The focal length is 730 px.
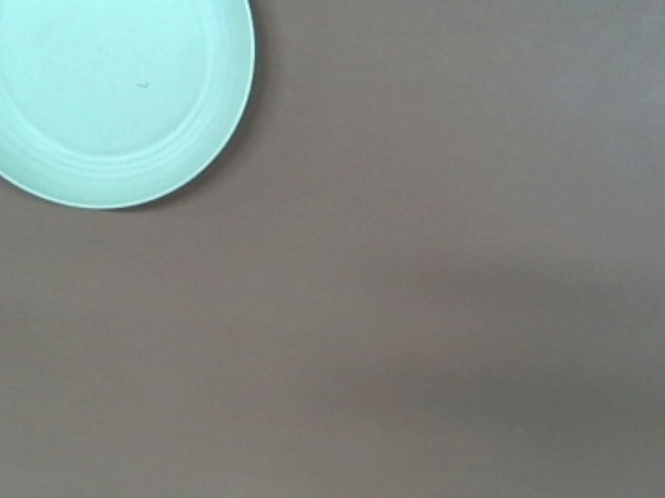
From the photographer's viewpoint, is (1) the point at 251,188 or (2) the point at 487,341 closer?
(1) the point at 251,188

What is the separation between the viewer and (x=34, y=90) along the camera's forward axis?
517 mm

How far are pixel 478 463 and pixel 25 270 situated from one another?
40.1cm

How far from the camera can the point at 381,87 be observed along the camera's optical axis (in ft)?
1.77

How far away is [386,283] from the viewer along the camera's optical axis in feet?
1.87

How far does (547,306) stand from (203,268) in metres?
0.27

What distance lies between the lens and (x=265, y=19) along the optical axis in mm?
523

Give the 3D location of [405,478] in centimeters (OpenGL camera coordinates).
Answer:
(6.1, -19.4, -61.0)

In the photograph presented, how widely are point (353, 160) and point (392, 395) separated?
0.20m

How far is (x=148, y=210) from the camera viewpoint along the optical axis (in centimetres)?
54.6

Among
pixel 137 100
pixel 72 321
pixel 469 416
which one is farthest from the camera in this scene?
pixel 469 416

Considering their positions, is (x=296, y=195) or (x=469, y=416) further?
(x=469, y=416)

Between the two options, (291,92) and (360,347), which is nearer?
(291,92)

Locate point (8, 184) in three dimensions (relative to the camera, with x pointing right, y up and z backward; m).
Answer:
(-0.245, 0.049, -0.536)

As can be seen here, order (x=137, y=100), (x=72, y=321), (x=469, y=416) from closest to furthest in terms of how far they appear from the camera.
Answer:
(x=137, y=100), (x=72, y=321), (x=469, y=416)

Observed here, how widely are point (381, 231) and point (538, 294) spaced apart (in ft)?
0.45

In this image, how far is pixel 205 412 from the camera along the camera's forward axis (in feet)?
1.92

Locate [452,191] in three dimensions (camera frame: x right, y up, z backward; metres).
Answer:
(0.091, 0.043, -0.560)

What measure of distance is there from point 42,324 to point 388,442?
297 mm

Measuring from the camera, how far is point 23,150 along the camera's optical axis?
521 mm

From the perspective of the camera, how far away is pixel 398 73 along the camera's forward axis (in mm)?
538

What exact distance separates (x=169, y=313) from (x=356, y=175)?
0.18 meters

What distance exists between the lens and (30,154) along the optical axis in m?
0.52
